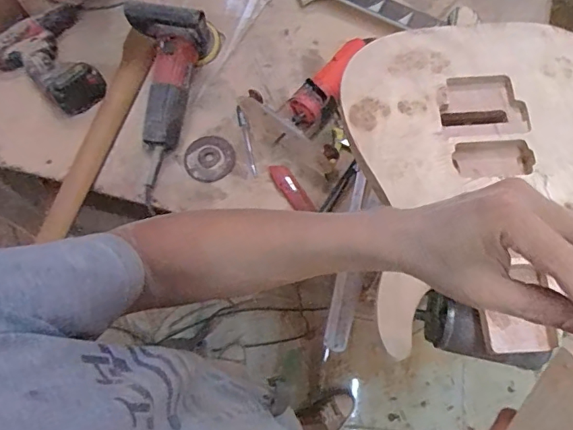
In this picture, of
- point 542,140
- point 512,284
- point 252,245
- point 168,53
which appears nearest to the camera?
point 512,284

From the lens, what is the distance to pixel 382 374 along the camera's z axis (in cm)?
136.8

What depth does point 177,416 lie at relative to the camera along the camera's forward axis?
0.362m

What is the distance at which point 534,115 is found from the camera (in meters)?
0.497

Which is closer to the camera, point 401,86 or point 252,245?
point 252,245

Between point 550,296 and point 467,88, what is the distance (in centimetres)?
32.2

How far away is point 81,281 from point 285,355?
113.3 cm

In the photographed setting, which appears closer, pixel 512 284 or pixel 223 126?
pixel 512 284

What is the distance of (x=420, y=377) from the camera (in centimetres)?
135.7

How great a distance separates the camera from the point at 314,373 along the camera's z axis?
1.384 meters

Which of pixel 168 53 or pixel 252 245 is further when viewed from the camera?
pixel 168 53

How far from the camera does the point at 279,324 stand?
1419 millimetres

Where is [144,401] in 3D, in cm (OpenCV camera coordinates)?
(-8.8, 11.7, 30.3)

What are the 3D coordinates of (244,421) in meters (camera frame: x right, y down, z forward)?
(-0.038, 0.188, 0.438)

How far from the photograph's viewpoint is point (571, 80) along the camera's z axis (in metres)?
0.506

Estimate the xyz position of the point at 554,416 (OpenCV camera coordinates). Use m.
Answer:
(0.153, 0.116, 0.262)

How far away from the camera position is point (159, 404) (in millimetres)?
324

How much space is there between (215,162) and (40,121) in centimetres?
34.5

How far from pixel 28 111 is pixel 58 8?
0.205 m

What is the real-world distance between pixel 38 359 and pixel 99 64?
2.608 ft

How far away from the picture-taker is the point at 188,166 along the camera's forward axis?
0.840 m

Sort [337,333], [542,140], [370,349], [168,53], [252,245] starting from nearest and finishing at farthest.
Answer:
[252,245] → [542,140] → [337,333] → [168,53] → [370,349]

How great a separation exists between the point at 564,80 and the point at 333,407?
41.61 inches
